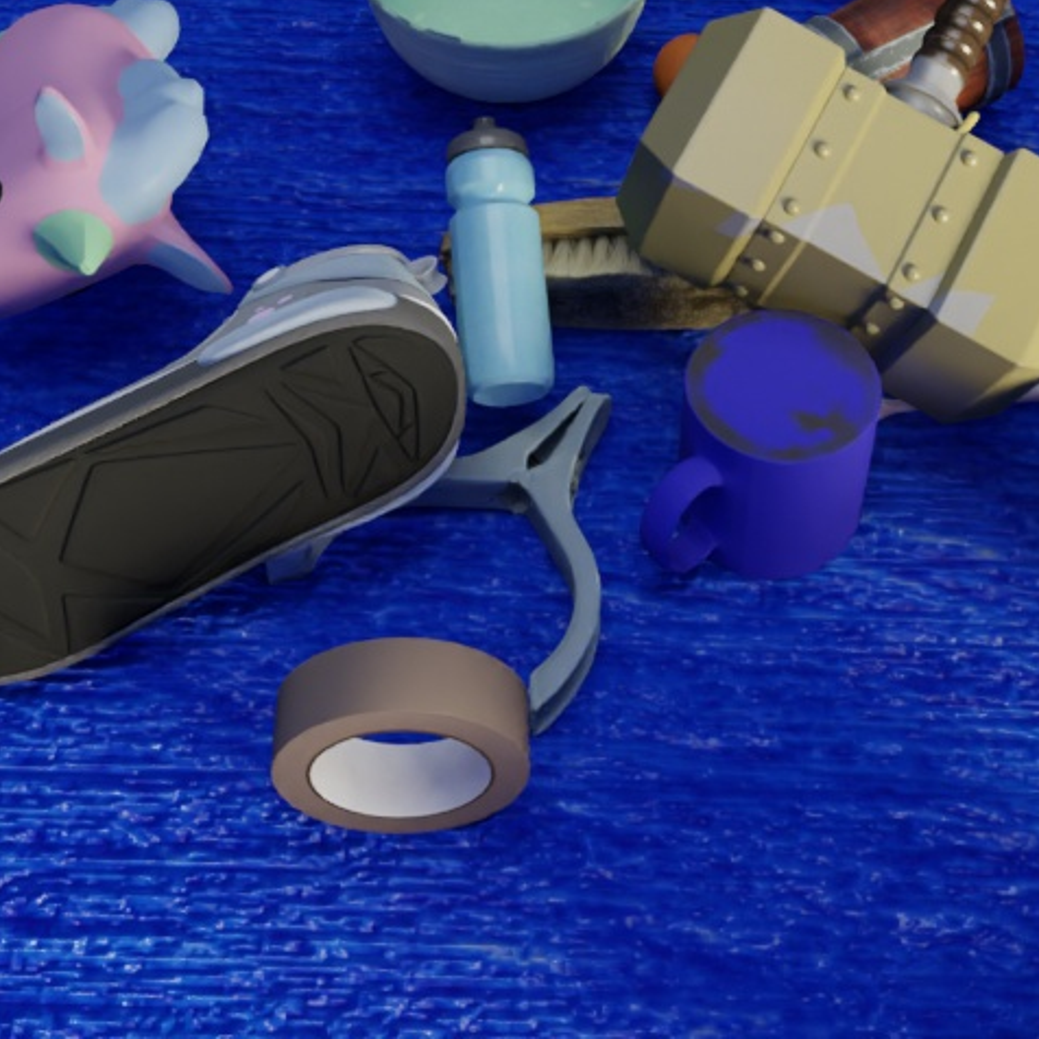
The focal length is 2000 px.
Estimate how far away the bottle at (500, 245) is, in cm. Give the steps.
Edge pixels: (481, 117), (514, 407)
Real span ≈ 12.8 cm
Span in the image = √((514 − 481)² + (407 − 117)²) = 292 px
Distance = focal length × real span / span in the image = 2000 × 12.8 / 292 = 87.7 cm
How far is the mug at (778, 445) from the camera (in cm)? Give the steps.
Edge pixels: (763, 310), (763, 579)
Real span ≈ 11.1 cm
Span in the image = 579 − 310 = 269 px
Distance = focal length × real span / span in the image = 2000 × 11.1 / 269 = 82.5 cm
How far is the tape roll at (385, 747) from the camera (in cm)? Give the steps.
Edge pixels: (273, 734), (531, 734)
Real span ≈ 9.5 cm
Span in the image = 531 − 273 = 258 px
Distance = focal length × real span / span in the image = 2000 × 9.5 / 258 = 73.6 cm
